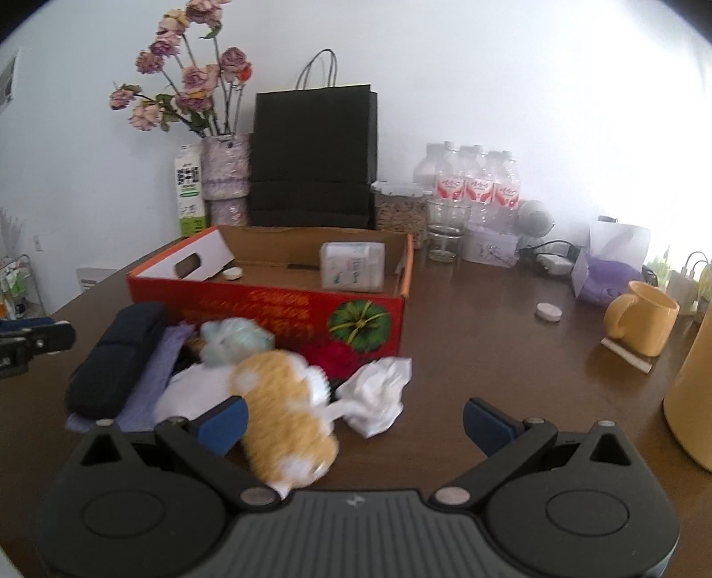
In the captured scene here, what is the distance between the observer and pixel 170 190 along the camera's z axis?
2.604 feet

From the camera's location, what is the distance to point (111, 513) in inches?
1.58

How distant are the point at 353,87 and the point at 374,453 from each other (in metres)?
0.598

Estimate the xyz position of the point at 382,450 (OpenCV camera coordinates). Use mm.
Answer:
(20, 96, 231)

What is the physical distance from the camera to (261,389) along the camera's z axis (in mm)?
205

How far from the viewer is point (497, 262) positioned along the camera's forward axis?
0.587 meters

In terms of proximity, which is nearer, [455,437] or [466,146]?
[455,437]

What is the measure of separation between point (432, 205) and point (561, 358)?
1.298 ft

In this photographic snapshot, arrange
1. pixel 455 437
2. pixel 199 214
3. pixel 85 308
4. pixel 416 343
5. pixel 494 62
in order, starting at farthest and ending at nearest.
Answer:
1. pixel 199 214
2. pixel 494 62
3. pixel 85 308
4. pixel 416 343
5. pixel 455 437

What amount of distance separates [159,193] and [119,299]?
53.9 centimetres

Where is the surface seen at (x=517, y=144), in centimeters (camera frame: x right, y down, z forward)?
(34.8, -38.1, 58.0)

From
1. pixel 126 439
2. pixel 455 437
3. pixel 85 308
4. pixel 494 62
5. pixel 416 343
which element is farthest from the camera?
pixel 494 62

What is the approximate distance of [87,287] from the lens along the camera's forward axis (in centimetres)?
105.6

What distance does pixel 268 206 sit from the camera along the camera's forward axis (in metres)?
0.656

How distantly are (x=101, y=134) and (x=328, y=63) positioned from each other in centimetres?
82.1

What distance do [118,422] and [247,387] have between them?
121 millimetres

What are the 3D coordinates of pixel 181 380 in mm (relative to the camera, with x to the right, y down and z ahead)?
(-129, 44, 218)

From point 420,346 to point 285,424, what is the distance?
0.203 metres

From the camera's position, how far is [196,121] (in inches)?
22.48

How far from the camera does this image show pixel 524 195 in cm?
63.1

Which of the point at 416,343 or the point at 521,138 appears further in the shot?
the point at 521,138

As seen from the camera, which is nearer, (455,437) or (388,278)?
(455,437)

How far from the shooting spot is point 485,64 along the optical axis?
0.506 metres
